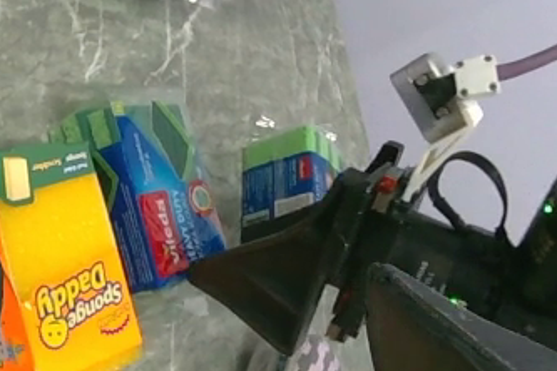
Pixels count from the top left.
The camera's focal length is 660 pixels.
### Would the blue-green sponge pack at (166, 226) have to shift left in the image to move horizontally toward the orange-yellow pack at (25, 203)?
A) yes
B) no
A

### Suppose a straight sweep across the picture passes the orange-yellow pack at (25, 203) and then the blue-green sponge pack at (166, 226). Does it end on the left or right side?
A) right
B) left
A

